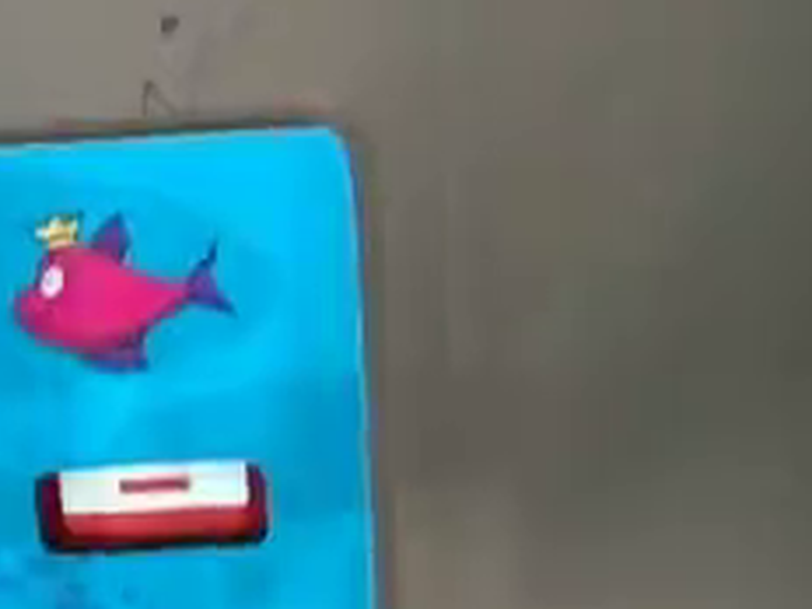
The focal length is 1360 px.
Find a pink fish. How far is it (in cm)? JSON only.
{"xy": [120, 295], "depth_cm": 19.0}
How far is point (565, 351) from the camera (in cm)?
19.3
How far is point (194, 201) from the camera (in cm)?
18.6
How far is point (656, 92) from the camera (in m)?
0.184
